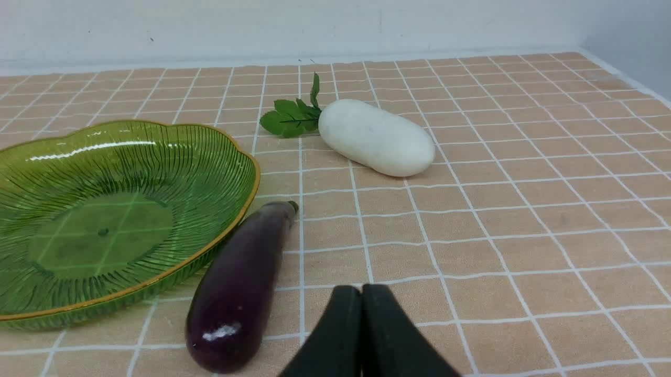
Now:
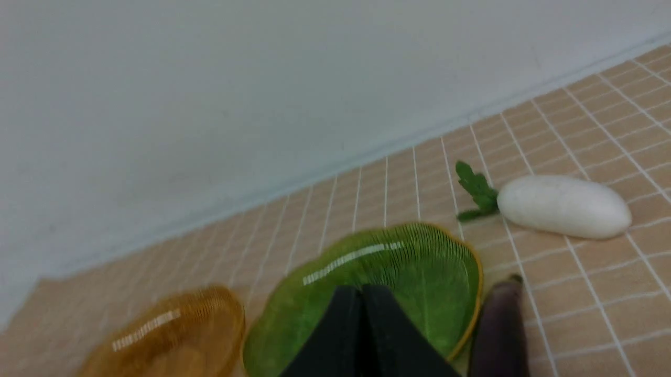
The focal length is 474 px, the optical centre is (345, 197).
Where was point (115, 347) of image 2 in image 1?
out of view
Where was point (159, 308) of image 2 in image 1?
out of view
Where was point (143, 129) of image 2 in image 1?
out of view
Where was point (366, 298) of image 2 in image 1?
on the gripper
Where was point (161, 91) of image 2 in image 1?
out of view
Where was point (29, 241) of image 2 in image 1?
out of view
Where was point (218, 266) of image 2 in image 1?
out of view
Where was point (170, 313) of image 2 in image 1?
out of view
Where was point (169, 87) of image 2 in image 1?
out of view
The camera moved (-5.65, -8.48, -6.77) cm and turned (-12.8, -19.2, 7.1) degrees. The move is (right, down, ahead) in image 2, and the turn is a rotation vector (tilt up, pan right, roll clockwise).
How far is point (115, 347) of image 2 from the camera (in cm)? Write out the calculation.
Same point in image 1: out of view, so can't triangulate
Estimated depth ~ 46.8 cm
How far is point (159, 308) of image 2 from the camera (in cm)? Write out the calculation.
Same point in image 1: out of view, so can't triangulate
Estimated depth ~ 48.5 cm
